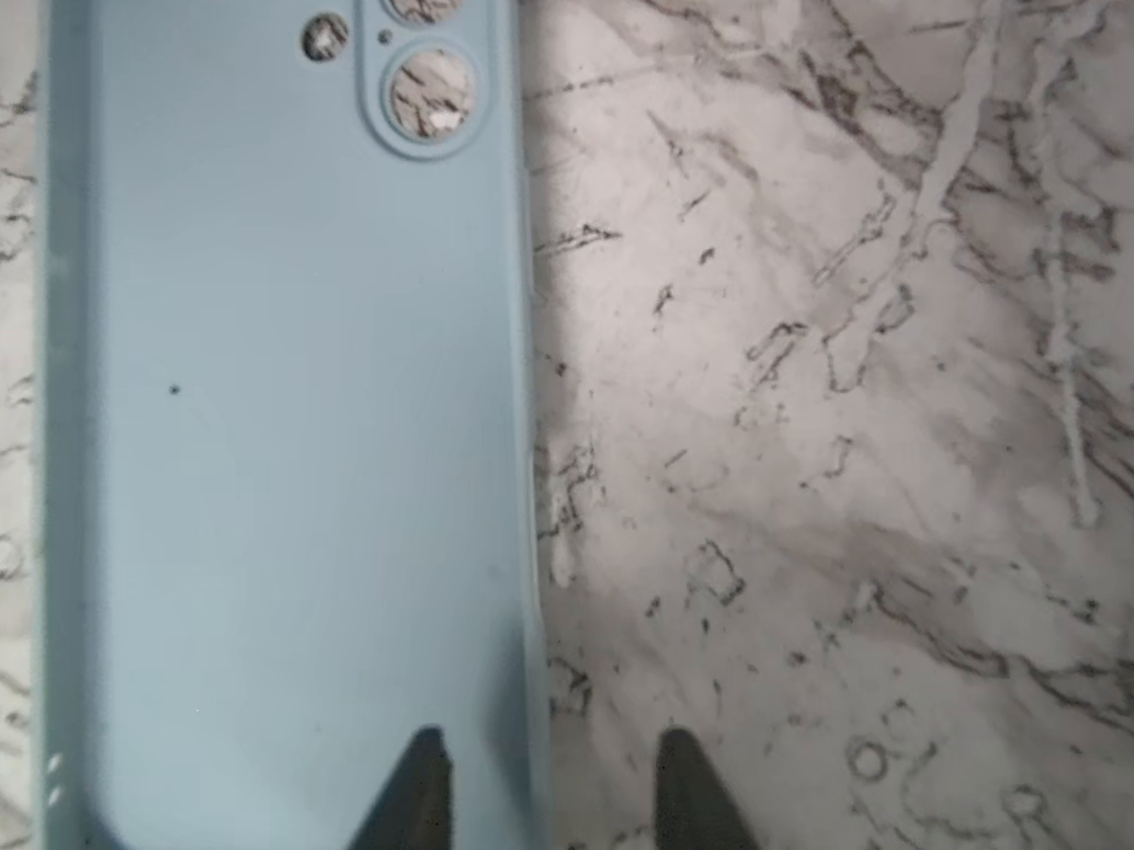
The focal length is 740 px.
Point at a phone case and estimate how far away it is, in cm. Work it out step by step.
Pixel: (282, 286)
Edges: (40, 391), (529, 391)
Size in the image = 529 - 40 = 489 px
Real size: about 7.9 cm
Depth = focal length * real size / size in the image = 740 * 7.9 / 489 = 12.0 cm
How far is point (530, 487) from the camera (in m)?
0.11
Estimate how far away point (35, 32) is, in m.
0.12
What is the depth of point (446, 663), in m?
0.11
